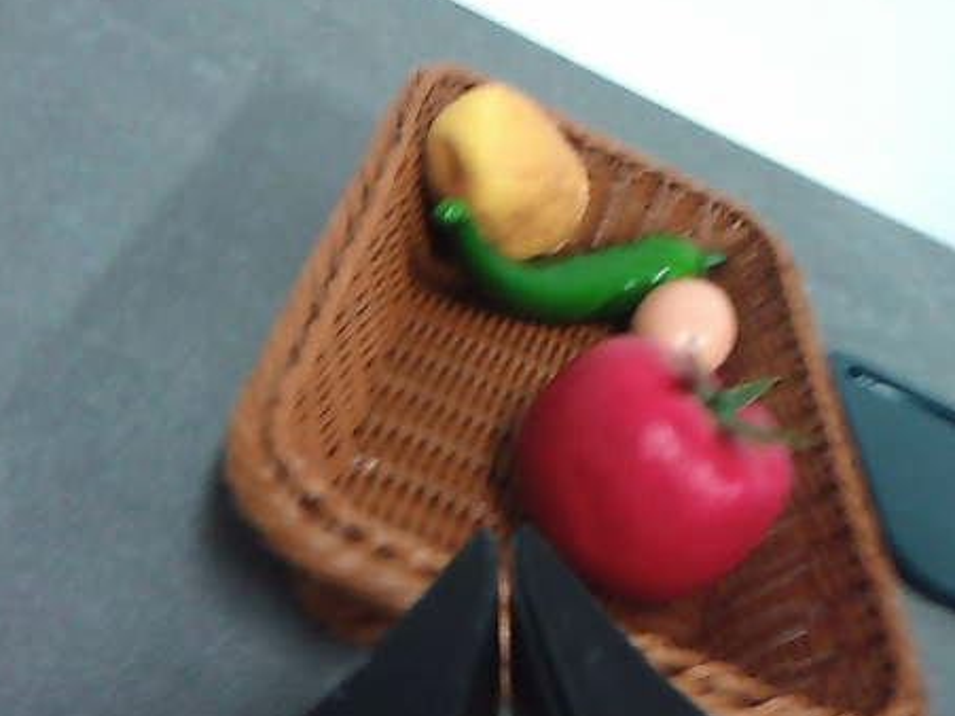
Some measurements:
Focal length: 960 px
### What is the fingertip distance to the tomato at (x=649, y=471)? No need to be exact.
about 15 cm

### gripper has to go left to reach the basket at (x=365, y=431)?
yes

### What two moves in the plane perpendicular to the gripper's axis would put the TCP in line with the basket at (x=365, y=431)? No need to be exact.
5 cm to the left, then 7 cm down

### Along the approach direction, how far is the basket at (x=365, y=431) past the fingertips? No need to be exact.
about 18 cm

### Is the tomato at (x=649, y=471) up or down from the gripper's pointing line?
down

